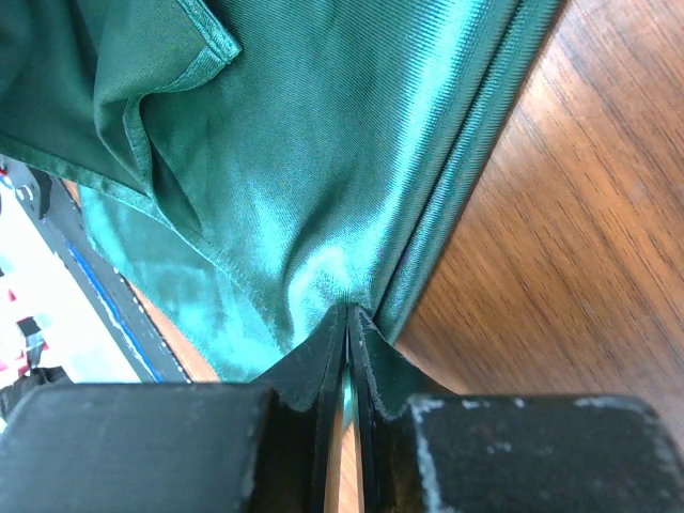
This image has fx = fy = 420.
### How far in the gripper's pointing direction does the cloth @ [276, 157] lie beyond the fingertips?
37 mm.

### Give the lateral move that would center the gripper on the cloth @ [276, 157].
Left by 24 mm.

